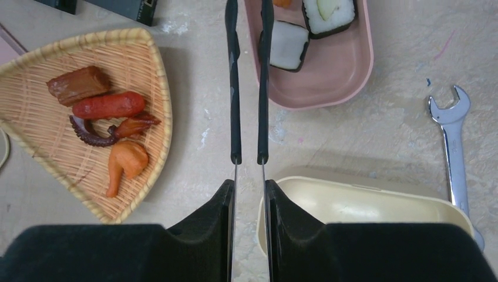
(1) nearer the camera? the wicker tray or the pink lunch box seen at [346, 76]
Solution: the pink lunch box
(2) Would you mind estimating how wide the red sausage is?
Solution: 25 millimeters
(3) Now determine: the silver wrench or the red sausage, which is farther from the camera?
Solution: the red sausage
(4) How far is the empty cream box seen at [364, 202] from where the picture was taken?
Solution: 271 millimeters
